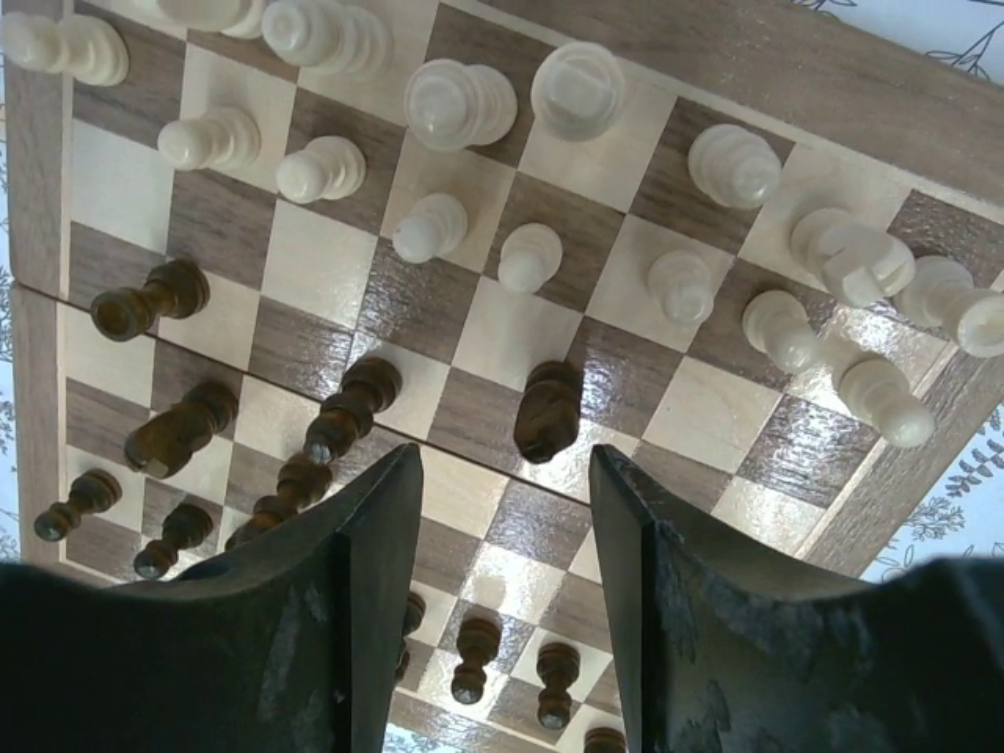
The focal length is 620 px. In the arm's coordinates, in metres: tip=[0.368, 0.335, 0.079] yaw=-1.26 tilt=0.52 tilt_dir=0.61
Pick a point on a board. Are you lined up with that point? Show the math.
Board: pixel (758, 446)
Where the gripper would land: (524, 399)
Offset right in the picture ≈ 0.070 m
Offset up in the picture ≈ -0.011 m
Picture right, in the arm's axes = (cos(yaw), sin(yaw)) = (cos(-1.26), sin(-1.26)) = (0.306, -0.952)
Picture up, in the arm's axes = (-sin(yaw), cos(yaw)) = (0.952, 0.306)
Move = offset right × picture right + offset up × picture up = 0.070 × (0.306, -0.952) + (-0.011) × (0.952, 0.306) = (0.011, -0.070) m
New position = tip + move = (0.368, 0.335) + (0.011, -0.070) = (0.379, 0.265) m
Length of the move = √(0.011² + (-0.070)²) = 0.071 m
Lined up (within 0.02 m)? 0.071 ≥ 0.02, so no
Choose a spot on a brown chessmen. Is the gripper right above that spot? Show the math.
Brown chessmen: pixel (96, 490)
Where the gripper would land: (524, 399)
Offset right in the picture ≈ -0.154 m
Offset up in the picture ≈ -0.043 m
Picture right, in the arm's axes = (cos(yaw), sin(yaw)) = (cos(-1.26), sin(-1.26)) = (0.306, -0.952)
Picture up, in the arm's axes = (-sin(yaw), cos(yaw)) = (0.952, 0.306)
Move = offset right × picture right + offset up × picture up = -0.154 × (0.306, -0.952) + (-0.043) × (0.952, 0.306) = (-0.088, 0.133) m
New position = tip + move = (0.368, 0.335) + (-0.088, 0.133) = (0.280, 0.468) m
Length of the move = √((-0.088)² + 0.133²) = 0.159 m
Lined up (within 0.02 m)? 0.159 ≥ 0.02, so no
